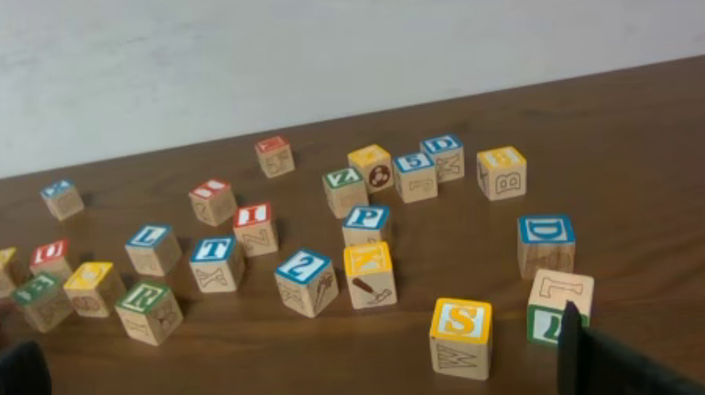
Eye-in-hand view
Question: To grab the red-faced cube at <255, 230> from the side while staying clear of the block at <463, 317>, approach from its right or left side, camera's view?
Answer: left

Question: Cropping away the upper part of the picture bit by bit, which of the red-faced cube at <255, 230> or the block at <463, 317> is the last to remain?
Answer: the block

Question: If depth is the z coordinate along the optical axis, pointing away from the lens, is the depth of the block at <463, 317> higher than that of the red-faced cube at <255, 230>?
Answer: no

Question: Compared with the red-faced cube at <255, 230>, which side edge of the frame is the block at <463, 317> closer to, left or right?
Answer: right

